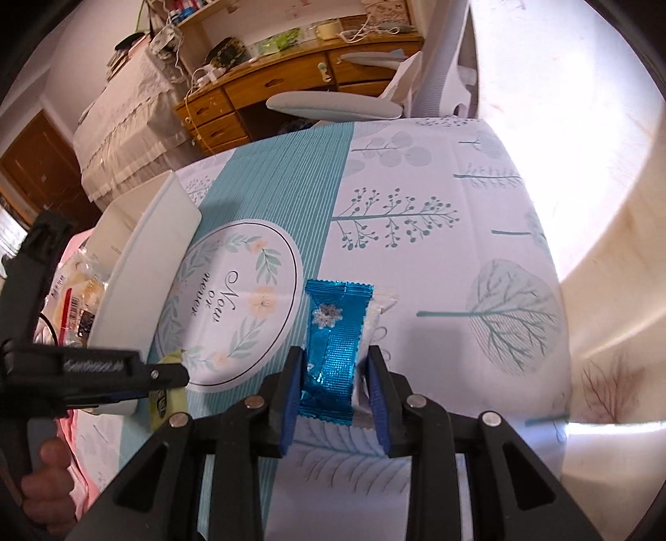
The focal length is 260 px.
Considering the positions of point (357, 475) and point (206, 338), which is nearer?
point (357, 475)

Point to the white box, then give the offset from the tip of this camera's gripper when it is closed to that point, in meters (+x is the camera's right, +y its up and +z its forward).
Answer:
(137,266), offset (-0.218, 0.059, 0.091)

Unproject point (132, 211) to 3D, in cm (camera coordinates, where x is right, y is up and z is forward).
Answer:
(-37.2, 13.8, 34.4)

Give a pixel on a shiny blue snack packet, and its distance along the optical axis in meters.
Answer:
[333,341], 0.110 meters

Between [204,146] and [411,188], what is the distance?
1309 mm

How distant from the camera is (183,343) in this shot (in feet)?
0.766

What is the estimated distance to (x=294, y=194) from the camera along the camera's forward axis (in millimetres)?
290

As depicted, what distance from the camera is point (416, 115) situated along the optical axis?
38.6 centimetres

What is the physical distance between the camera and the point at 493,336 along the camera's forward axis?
164 mm

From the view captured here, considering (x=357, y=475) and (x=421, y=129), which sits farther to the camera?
(x=421, y=129)

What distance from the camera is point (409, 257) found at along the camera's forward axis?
0.699 feet

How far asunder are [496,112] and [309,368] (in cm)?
40.1

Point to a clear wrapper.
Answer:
(376, 316)

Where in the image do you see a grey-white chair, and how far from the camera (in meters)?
(337,104), 0.333 meters

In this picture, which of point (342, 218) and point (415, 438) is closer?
point (415, 438)

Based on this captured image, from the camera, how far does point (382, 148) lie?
0.295 meters

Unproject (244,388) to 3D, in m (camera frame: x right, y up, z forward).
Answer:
(-0.077, -0.087, 0.195)

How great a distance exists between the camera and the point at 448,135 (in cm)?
28.1

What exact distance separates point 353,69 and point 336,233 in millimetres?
860

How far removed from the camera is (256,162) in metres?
0.356

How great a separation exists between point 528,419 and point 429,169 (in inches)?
10.57
